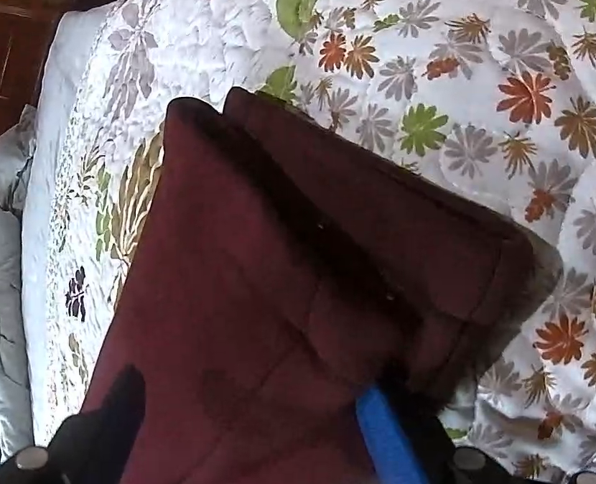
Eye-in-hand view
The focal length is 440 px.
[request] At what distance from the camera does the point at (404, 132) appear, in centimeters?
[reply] 12.6
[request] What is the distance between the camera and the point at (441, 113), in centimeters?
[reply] 11.7
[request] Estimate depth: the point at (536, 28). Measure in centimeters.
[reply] 9.6
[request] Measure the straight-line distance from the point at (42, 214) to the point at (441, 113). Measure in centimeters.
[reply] 113.7
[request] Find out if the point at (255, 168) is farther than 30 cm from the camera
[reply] no
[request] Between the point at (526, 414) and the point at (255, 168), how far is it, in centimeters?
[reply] 12.0
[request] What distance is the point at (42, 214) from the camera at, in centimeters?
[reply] 100.9
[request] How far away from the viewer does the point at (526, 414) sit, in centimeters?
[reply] 10.7
